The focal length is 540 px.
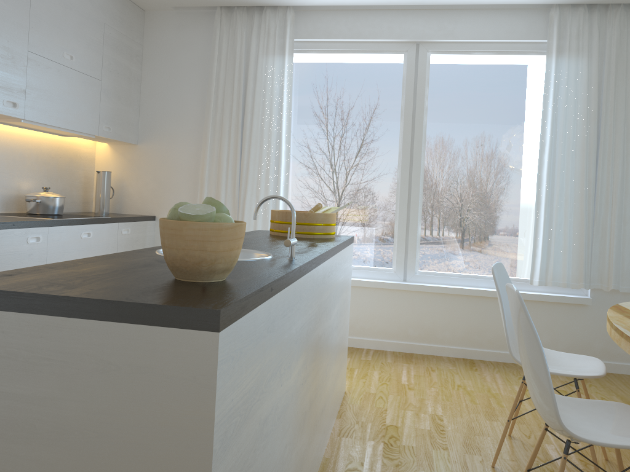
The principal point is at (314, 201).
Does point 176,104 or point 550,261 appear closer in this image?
point 550,261

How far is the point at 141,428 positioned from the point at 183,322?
210mm

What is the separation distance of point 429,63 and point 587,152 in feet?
4.47

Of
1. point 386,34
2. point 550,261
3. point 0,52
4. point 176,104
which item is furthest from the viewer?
point 176,104

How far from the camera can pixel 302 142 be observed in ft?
14.9

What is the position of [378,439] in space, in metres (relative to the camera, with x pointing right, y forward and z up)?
(0.31, 2.67, -1.17)

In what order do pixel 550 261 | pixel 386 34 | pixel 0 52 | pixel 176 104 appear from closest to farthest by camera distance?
1. pixel 0 52
2. pixel 550 261
3. pixel 386 34
4. pixel 176 104

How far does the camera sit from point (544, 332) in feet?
13.5

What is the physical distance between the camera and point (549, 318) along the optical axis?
4106 mm

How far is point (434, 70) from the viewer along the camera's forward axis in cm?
435

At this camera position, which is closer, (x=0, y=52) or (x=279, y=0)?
(x=0, y=52)

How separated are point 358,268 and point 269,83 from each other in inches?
65.7

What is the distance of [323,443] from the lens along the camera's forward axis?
8.07ft

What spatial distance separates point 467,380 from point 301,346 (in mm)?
2308

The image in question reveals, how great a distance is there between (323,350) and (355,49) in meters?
2.85

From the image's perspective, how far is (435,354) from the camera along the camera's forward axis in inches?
167

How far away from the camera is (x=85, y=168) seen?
4.62 metres

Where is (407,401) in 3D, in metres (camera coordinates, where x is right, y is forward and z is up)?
(0.55, 3.22, -1.18)

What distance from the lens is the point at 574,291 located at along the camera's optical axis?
4132 mm

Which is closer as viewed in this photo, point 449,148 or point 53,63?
point 53,63

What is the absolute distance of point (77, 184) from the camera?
14.8ft

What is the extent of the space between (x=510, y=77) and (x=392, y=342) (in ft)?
7.49

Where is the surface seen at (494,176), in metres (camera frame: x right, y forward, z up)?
(1.41, 4.27, 0.20)
